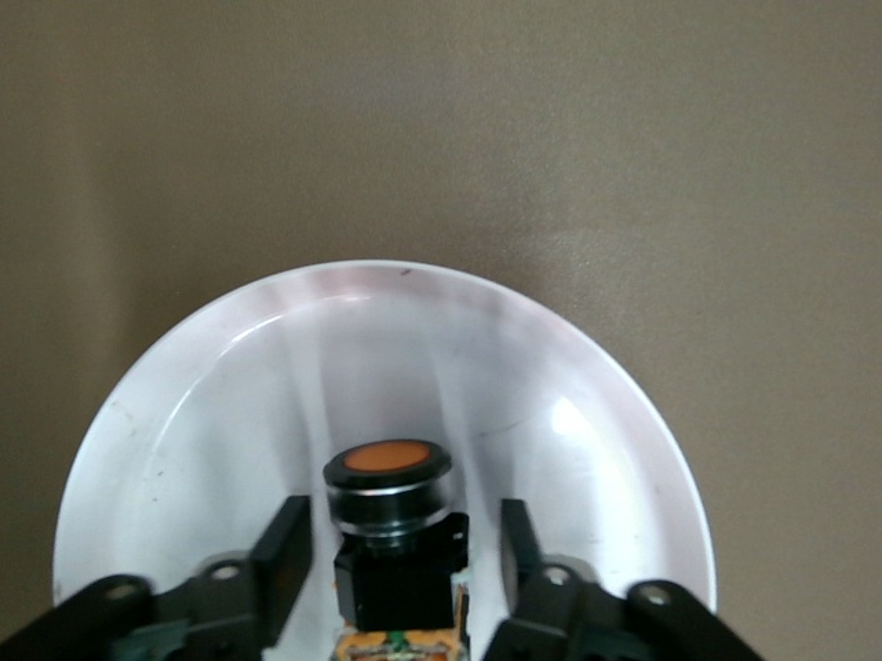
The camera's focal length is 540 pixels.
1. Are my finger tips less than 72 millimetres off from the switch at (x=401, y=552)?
Yes.
